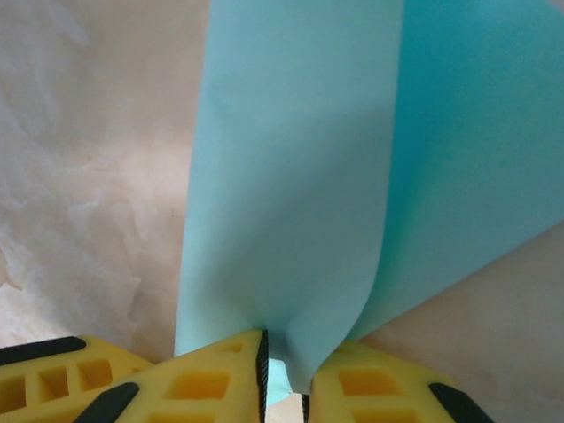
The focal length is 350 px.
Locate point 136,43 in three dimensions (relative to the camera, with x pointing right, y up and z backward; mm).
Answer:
(-39, 45, -92)

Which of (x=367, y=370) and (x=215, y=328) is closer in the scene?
(x=367, y=370)

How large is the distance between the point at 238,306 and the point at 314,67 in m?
0.061

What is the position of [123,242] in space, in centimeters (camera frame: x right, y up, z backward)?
(-5.5, -1.1, -12.1)

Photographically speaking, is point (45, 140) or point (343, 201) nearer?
point (343, 201)

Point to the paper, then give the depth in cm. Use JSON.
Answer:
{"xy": [292, 176], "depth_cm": 7.6}

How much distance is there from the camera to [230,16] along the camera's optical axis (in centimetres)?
7.6

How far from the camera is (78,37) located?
10.2 cm

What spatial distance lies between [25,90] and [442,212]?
14.0 centimetres

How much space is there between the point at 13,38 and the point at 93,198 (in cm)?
5.8

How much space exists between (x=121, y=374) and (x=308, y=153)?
0.100 metres

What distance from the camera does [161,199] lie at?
0.345 ft

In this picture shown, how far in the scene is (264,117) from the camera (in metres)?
0.076

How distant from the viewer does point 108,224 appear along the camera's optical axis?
0.122m

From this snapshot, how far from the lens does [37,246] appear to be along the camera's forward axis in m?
0.152

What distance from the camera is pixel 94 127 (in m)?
0.110

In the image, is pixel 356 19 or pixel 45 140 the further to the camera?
pixel 45 140

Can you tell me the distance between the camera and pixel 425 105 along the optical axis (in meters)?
0.061
